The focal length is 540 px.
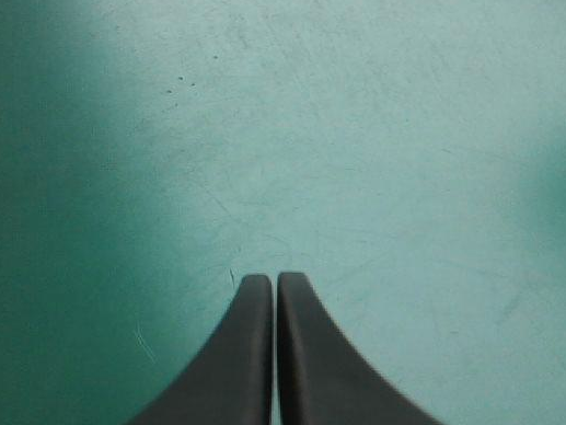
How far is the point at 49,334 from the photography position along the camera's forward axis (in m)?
0.281

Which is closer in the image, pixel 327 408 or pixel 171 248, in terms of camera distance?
pixel 327 408

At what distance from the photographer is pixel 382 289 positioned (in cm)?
29.0

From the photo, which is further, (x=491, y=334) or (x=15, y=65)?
(x=15, y=65)

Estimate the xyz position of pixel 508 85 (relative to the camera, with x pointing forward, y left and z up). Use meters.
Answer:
(0.353, -0.147, 0.083)

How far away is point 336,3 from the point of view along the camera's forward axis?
0.396m

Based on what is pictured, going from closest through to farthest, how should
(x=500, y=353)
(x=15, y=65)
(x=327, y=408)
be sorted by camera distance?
(x=327, y=408), (x=500, y=353), (x=15, y=65)

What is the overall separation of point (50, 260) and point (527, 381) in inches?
9.88

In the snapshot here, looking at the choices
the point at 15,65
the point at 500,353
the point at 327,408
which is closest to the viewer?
the point at 327,408

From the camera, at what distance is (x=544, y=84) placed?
0.353 m

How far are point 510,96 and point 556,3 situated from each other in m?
0.100

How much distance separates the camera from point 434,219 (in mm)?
309

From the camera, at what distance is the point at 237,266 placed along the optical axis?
0.298 m

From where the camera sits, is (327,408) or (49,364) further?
(49,364)

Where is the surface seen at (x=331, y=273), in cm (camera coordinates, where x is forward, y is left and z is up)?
(29.5, -2.6, -3.2)

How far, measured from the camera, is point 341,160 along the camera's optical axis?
32.9 centimetres

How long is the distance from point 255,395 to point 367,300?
21.8 centimetres

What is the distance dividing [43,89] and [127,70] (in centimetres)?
5.7

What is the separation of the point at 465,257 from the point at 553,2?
22.1 centimetres

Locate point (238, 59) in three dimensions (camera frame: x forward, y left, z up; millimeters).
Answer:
(371, 31, 107)

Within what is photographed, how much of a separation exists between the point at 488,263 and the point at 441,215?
0.116 feet

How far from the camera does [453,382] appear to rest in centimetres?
26.9

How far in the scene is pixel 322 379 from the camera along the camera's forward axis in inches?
3.08
